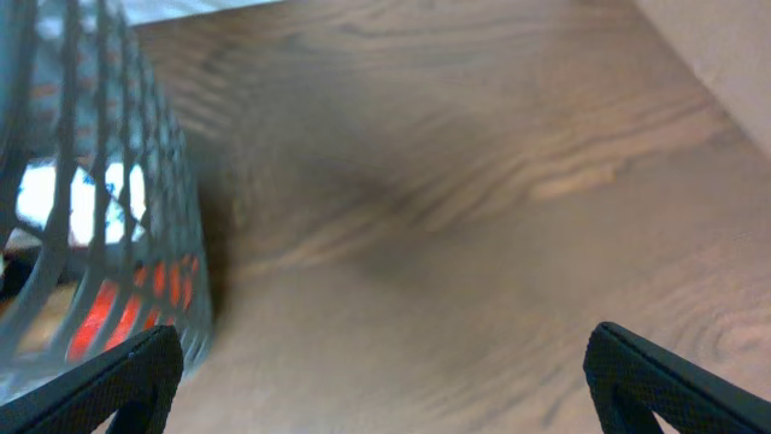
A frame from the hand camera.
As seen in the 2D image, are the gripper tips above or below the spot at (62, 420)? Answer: above
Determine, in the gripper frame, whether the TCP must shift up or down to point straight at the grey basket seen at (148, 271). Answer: down
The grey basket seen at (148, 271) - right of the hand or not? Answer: nope
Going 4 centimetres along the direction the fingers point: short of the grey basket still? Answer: yep
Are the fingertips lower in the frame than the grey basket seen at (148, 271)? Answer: yep
